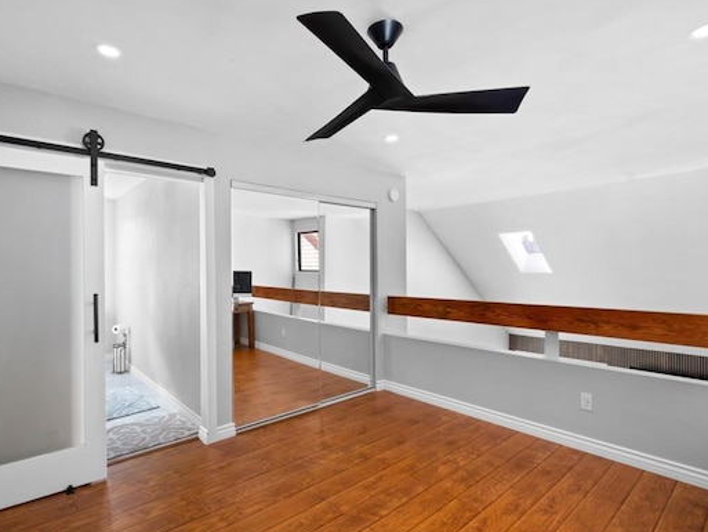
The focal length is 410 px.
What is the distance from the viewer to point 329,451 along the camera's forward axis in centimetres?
292

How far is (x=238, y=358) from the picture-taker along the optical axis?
135 inches

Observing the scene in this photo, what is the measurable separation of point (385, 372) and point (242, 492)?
7.36 feet

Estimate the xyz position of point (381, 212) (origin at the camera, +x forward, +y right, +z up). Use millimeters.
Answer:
(4441, 290, 581)

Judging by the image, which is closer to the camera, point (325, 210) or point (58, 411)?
point (58, 411)

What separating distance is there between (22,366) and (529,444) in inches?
134

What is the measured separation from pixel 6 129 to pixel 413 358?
3.61 m

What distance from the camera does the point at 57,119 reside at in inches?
94.4

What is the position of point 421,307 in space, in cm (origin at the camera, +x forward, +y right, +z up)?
(411, 67, -42)

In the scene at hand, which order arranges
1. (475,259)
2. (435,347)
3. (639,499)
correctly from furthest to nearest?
(475,259)
(435,347)
(639,499)

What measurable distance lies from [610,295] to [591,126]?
4.17 metres

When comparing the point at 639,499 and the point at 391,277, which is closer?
the point at 639,499

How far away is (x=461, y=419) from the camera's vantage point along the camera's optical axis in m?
3.54

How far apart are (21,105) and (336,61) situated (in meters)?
1.85

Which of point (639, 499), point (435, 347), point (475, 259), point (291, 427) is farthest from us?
point (475, 259)

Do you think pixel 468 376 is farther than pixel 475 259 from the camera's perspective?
No

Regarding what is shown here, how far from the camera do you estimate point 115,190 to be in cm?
504

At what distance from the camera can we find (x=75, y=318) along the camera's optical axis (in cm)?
247

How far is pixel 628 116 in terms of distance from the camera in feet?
9.78

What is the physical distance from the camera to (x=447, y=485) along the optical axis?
2.48 m

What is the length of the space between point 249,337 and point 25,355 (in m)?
1.67

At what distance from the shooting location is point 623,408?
2826 mm

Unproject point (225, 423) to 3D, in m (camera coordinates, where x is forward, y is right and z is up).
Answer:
(3.11, -1.00, -1.22)
